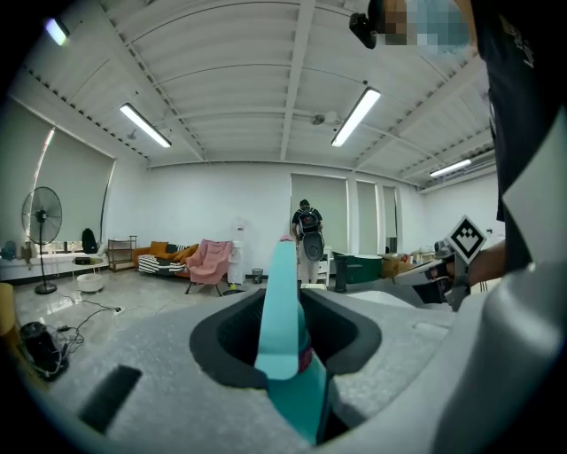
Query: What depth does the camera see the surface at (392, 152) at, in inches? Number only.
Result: 94.4
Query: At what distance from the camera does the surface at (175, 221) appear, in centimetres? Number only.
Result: 277.2
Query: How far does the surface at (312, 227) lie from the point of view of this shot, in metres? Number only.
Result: 2.146
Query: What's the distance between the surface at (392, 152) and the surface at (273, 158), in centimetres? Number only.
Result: 287.2
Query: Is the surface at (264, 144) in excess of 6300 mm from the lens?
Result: No.
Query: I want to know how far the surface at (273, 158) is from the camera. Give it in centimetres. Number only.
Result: 296.7
